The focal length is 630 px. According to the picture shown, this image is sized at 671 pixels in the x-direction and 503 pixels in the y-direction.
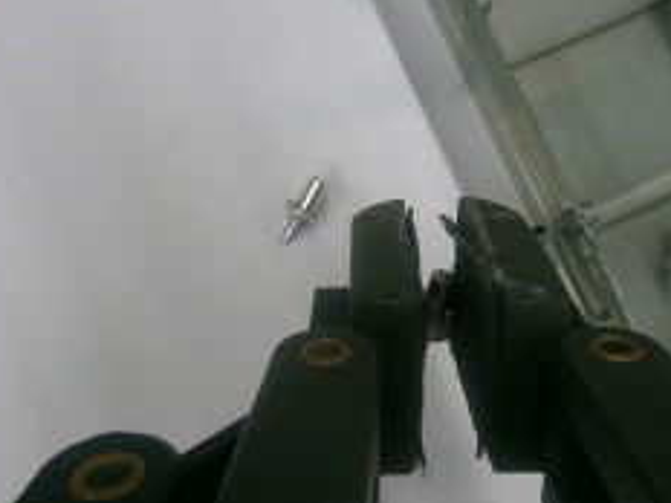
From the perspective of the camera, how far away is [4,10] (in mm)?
188

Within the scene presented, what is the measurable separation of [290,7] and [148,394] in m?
0.11

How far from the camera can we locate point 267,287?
16.7 centimetres

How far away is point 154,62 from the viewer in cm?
18.0

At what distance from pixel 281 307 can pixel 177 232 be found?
35 millimetres

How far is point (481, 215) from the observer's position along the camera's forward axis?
95 mm

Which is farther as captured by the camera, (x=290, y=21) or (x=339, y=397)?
(x=290, y=21)

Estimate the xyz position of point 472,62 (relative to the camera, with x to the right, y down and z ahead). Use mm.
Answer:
(31, -42, 138)

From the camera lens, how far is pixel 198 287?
169 mm

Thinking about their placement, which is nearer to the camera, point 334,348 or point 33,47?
point 334,348

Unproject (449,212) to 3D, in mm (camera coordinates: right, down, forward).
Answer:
(30, -10, 162)

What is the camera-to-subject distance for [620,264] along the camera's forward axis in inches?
6.06

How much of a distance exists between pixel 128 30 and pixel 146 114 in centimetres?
2.5

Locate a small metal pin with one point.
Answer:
[438, 302]

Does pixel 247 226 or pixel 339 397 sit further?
pixel 247 226

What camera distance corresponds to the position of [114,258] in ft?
0.57

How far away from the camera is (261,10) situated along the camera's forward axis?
0.18 m
